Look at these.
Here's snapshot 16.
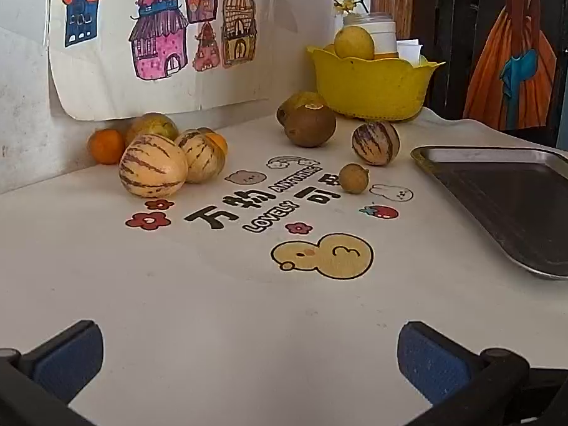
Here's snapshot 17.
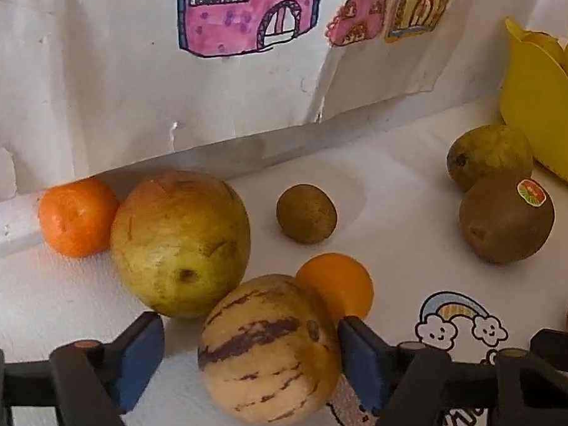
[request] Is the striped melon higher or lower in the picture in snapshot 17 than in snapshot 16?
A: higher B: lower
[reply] B
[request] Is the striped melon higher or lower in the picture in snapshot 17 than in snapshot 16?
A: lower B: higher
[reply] A
